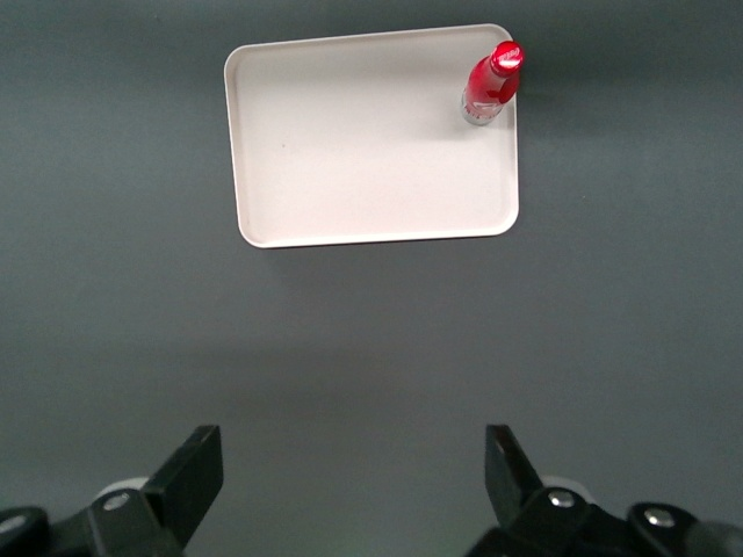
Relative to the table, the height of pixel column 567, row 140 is 0 cm.
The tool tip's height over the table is 47 cm.
